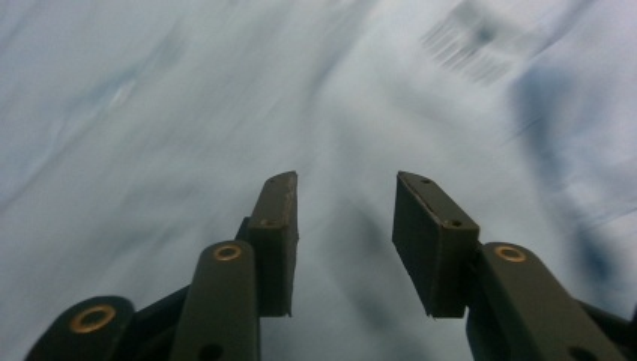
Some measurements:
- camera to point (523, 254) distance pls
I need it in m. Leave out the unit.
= 0.071
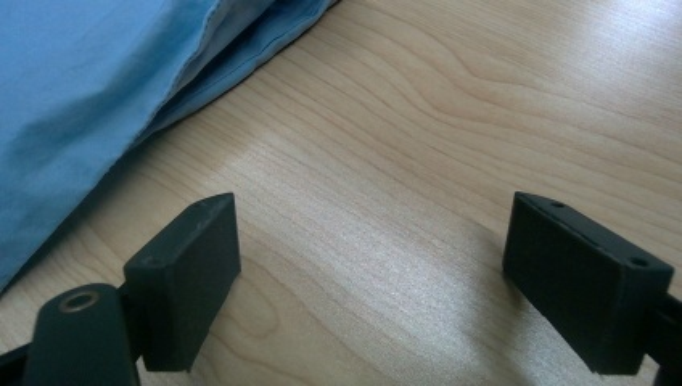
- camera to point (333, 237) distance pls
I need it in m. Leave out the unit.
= 0.107
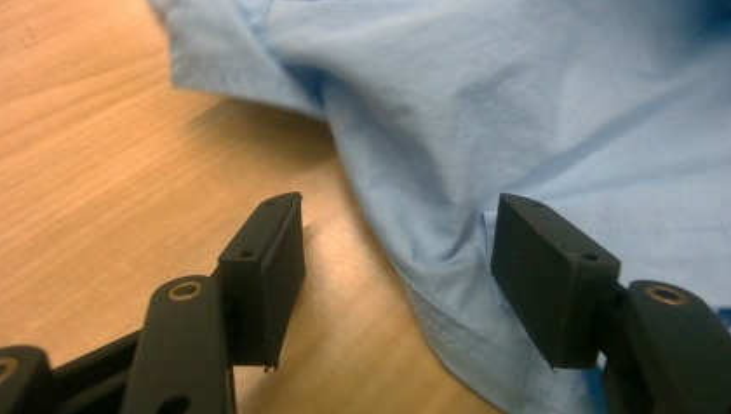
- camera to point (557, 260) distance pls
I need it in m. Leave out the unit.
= 0.069
